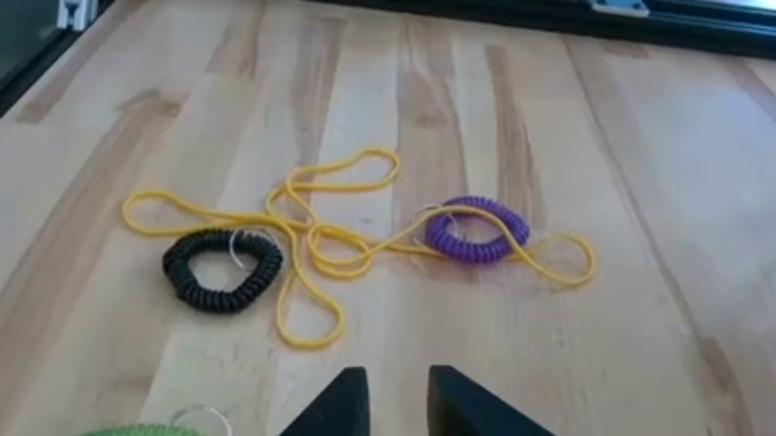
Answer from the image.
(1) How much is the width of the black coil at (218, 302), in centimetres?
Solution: 5
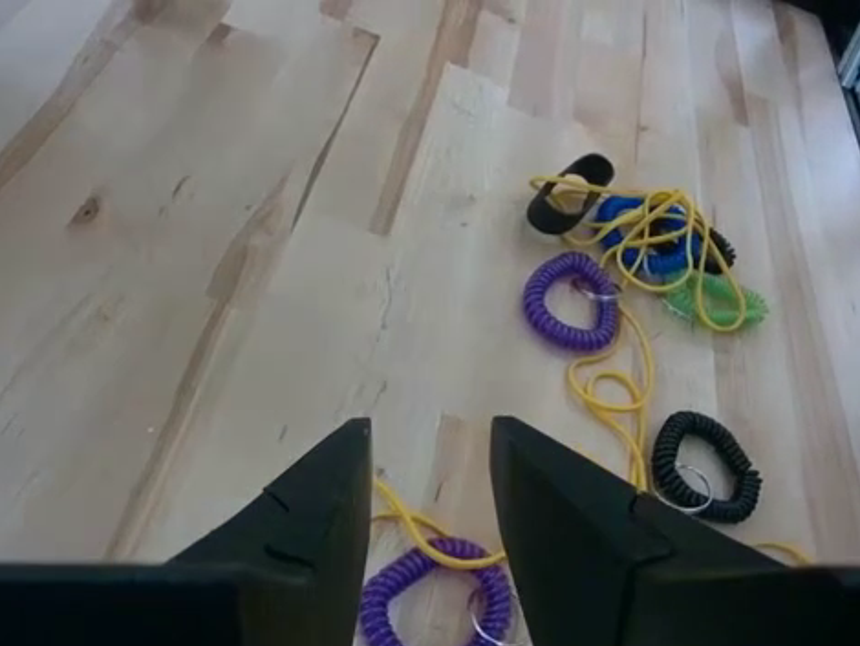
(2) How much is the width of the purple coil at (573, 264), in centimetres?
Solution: 5
